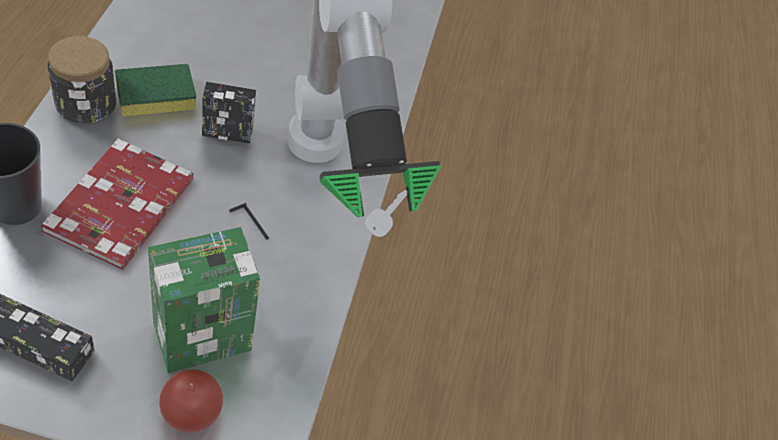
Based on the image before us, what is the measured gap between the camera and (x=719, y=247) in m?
2.405

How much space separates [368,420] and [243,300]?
3.433ft

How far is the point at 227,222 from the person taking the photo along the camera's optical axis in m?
1.135

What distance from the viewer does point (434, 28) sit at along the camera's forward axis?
1449mm

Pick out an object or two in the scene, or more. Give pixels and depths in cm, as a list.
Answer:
- book (117, 203): 110.4 cm
- key (383, 217): 87.3 cm

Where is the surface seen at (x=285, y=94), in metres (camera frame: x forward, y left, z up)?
(1.293, 0.158, 0.191)

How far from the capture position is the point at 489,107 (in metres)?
2.566

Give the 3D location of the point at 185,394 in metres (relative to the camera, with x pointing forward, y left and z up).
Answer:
(0.916, 0.220, -0.189)

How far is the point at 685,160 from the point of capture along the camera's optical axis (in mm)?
2589

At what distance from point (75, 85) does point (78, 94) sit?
0.051 feet

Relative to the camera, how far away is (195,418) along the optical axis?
0.916 metres

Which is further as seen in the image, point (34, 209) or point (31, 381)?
point (34, 209)

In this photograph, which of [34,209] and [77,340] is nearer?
[77,340]

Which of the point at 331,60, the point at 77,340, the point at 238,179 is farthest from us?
the point at 238,179

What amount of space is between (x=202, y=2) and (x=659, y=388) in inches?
56.27

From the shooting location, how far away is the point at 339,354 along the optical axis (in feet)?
6.503

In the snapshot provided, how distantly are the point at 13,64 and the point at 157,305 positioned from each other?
5.471 ft

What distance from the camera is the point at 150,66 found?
1276mm
